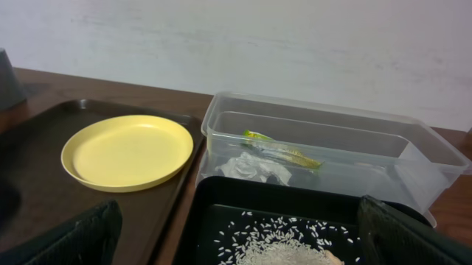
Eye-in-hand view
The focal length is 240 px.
Query: Which way to the yellow plate near (128, 152) from the tool tip, left or right?
A: left
B: right
Result: A
Query: my fingertips and the black tray near (45, 197): how far apart?
A: 307mm
B: 567mm
Result: A
Query: Tell me the along-axis distance from the gripper's tips to the yellow plate near (128, 152).
A: 257mm
B: 451mm
C: 146mm
D: 792mm
Result: A
